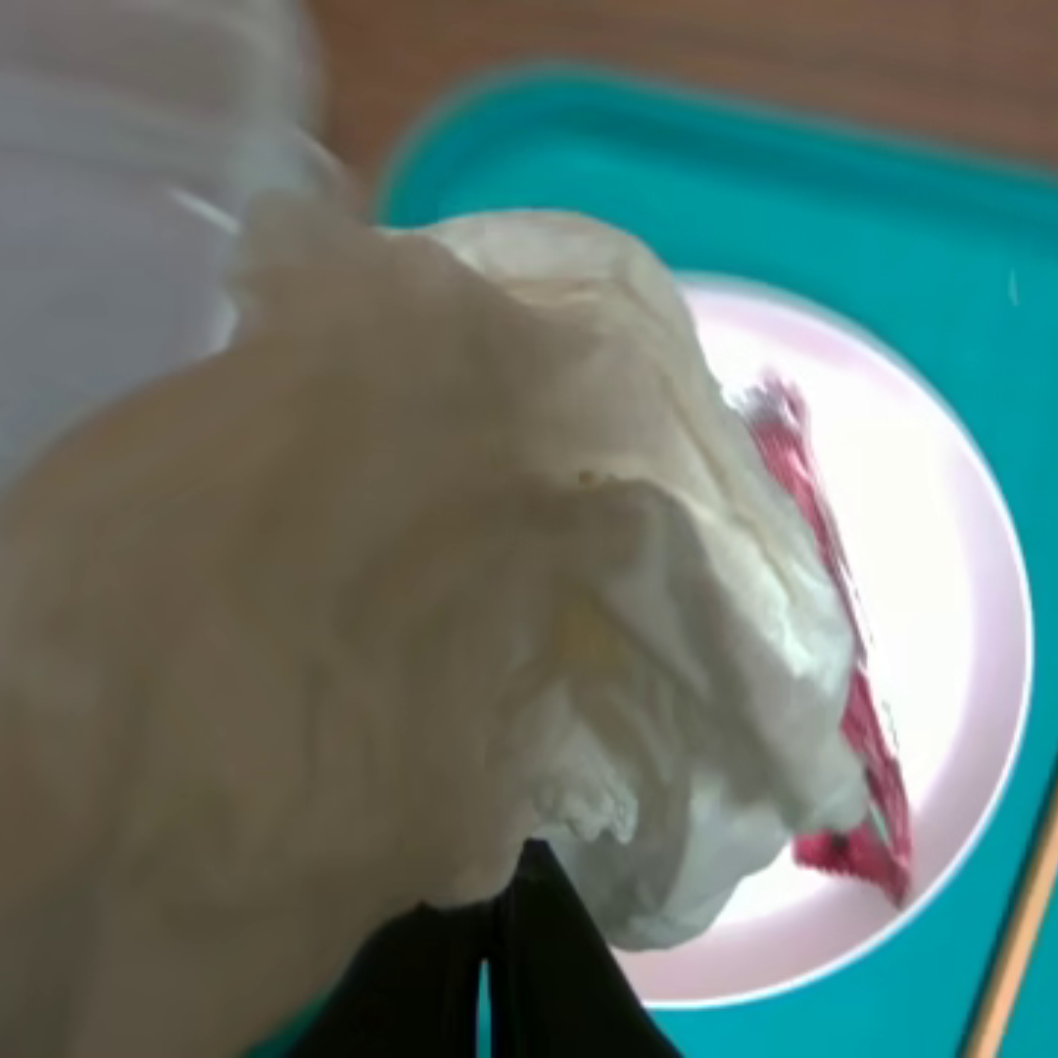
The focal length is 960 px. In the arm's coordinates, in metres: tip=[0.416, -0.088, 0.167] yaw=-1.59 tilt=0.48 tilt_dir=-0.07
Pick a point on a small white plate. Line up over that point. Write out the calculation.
Small white plate: pixel (933, 548)
Where the gripper would land: (466, 669)
Offset right in the image ≈ 0.126 m
Offset up in the image ≈ 0.035 m
Image right, in the arm's axes = (cos(yaw), sin(yaw)) = (cos(-1.59), sin(-1.59)) = (-0.019, -1.000)
Image up, in the arm's axes = (-sin(yaw), cos(yaw)) = (1.000, -0.019)
Move = offset right * image right + offset up * image up = 0.126 * (-0.019, -1.000) + 0.035 * (1.000, -0.019) = (0.033, -0.127) m
Target = tip + move = (0.416, -0.088) + (0.033, -0.127) = (0.449, -0.215) m
Length of the move = sqrt(0.033^2 + (-0.127)^2) = 0.131 m
Already lined up (within 0.02 m)? 0.131 >= 0.02, so no
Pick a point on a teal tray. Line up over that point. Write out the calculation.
Teal tray: pixel (1056, 292)
Where the gripper would land: (466, 669)
Offset right in the image ≈ 0.168 m
Offset up in the image ≈ 0.109 m
Image right, in the arm's axes = (cos(yaw), sin(yaw)) = (cos(-1.59), sin(-1.59)) = (-0.019, -1.000)
Image up, in the arm's axes = (-sin(yaw), cos(yaw)) = (1.000, -0.019)
Move = offset right * image right + offset up * image up = 0.168 * (-0.019, -1.000) + 0.109 * (1.000, -0.019) = (0.106, -0.170) m
Target = tip + move = (0.416, -0.088) + (0.106, -0.170) = (0.522, -0.258) m
Length of the move = sqrt(0.106^2 + (-0.170)^2) = 0.200 m
Already lined up (within 0.02 m)? 0.200 >= 0.02, so no
